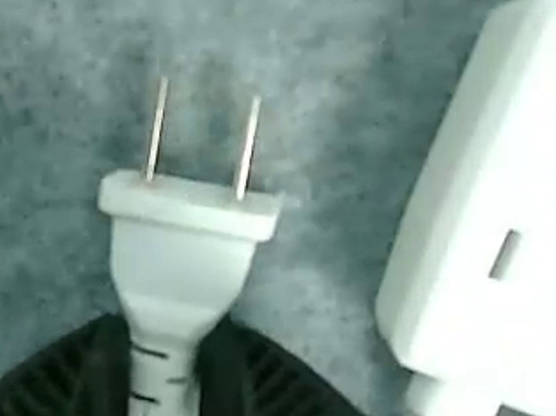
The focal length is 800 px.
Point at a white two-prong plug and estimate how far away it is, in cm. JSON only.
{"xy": [186, 236], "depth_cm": 10.0}
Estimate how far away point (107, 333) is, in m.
0.10
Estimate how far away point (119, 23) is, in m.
0.10
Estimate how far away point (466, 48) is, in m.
0.10
